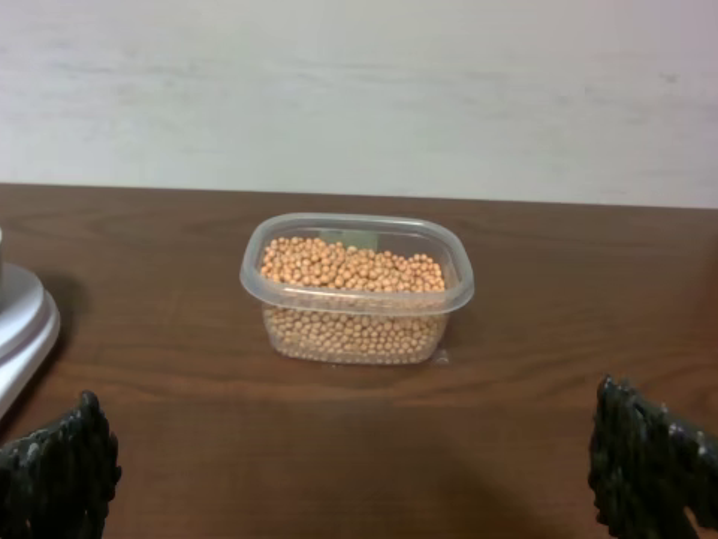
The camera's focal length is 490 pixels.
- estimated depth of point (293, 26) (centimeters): 52
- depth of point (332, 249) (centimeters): 39
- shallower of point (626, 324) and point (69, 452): point (69, 452)
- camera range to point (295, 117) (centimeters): 57
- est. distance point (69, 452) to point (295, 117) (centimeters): 53
